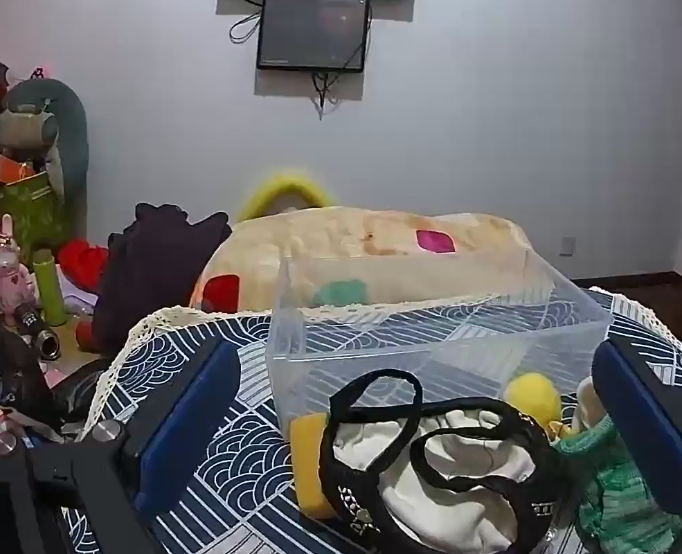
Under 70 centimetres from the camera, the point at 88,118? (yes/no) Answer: no
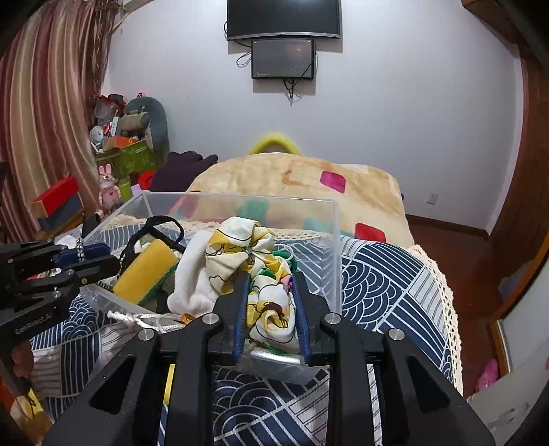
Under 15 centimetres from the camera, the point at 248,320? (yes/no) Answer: yes
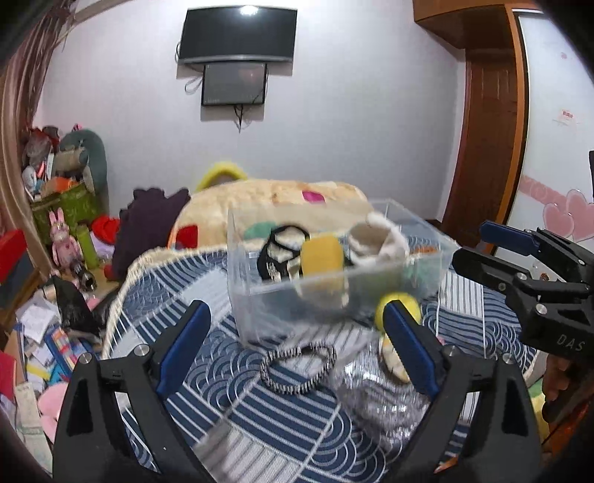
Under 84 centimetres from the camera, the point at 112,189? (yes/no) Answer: no
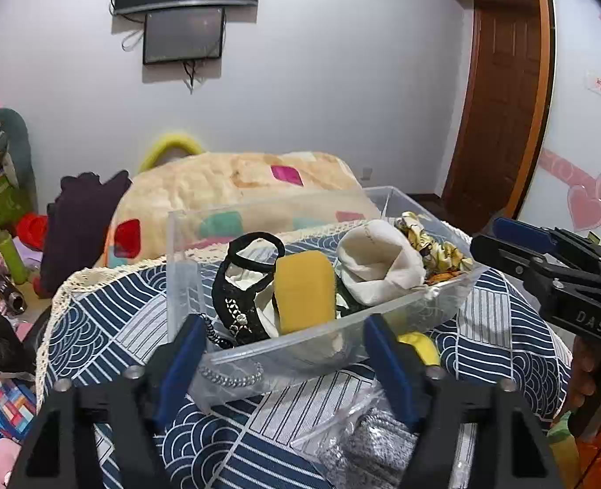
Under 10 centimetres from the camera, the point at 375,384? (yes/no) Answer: no
